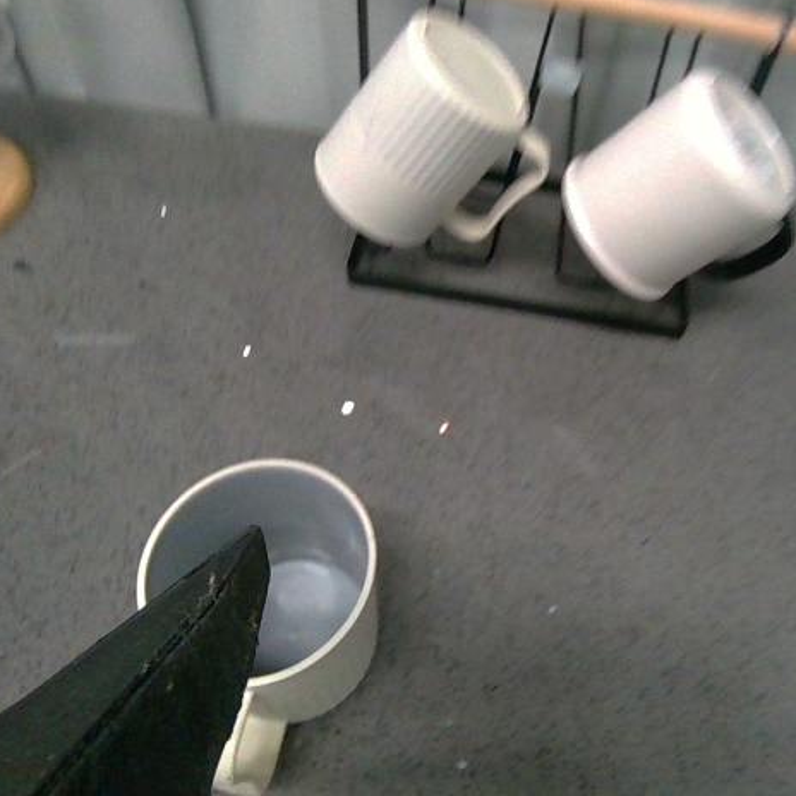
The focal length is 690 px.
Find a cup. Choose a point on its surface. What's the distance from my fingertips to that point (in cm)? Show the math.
Where the fingertips would meet: at (535, 545), depth ≈ 10.0 cm
Cup: at (436, 114), depth ≈ 32.8 cm
Ahead = object depth − fingertip depth = 32.8 − 10.0 = 22.8 cm
Right of the fingertips ≈ -3.0 cm
Down from the fingertips ≈ -15.7 cm
Distance = √(ahead² + right² + down²) = √(22.8² + (-3.0)² + (-15.7)²) = 27.8 cm
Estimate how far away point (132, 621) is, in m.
0.077
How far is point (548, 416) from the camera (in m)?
0.402
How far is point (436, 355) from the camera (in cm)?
42.0
